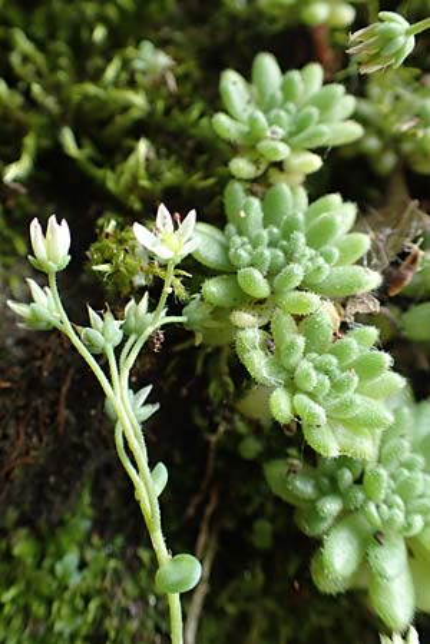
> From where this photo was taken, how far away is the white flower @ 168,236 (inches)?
Maybe 5.3 in.
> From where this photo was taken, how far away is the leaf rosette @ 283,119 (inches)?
Maybe 6.3 in.
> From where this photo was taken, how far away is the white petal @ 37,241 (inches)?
Maybe 5.2 in.
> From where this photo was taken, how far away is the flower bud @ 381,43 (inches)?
Maybe 5.4 in.
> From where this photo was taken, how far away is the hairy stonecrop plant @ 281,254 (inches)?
Maybe 5.8 in.
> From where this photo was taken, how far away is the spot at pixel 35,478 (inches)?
Maybe 6.3 in.
